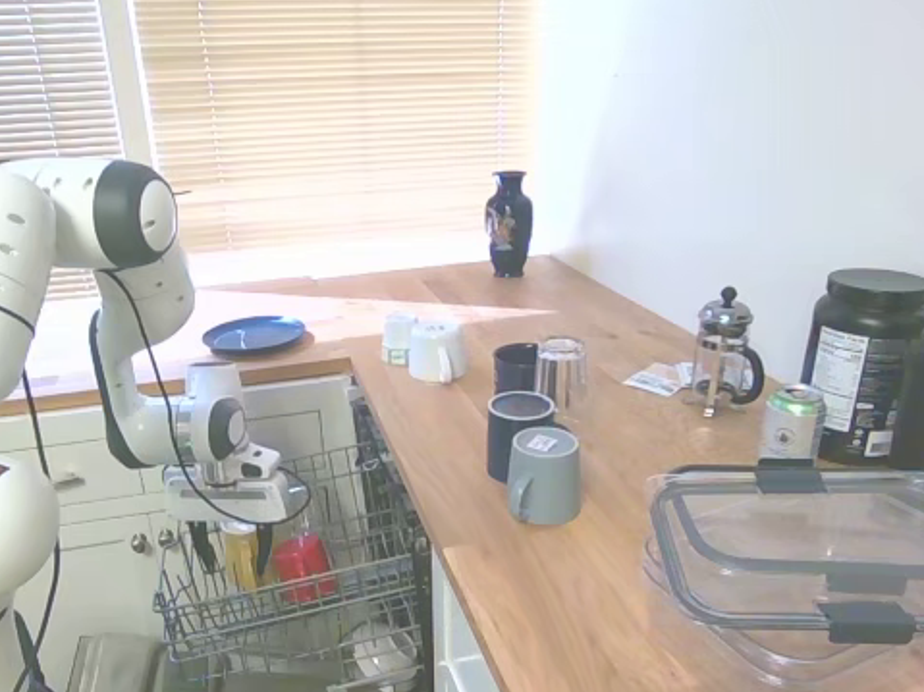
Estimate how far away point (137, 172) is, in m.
0.702
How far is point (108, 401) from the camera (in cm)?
99.6
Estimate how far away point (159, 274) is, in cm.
84.8
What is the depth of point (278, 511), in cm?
115.7
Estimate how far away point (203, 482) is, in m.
1.171
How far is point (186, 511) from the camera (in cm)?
119.1
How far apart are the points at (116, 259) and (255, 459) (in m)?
0.479
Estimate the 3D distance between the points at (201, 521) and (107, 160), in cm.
64.5
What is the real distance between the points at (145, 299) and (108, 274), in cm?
4.8
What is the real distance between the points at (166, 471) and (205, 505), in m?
0.084
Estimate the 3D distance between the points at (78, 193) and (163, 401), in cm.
40.3
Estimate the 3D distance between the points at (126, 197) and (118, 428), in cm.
42.2
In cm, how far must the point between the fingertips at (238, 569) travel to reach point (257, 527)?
9.5
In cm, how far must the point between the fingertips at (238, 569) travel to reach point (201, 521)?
10.1
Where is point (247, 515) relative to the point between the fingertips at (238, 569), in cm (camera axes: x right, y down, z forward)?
2.5, -9.6, -5.2
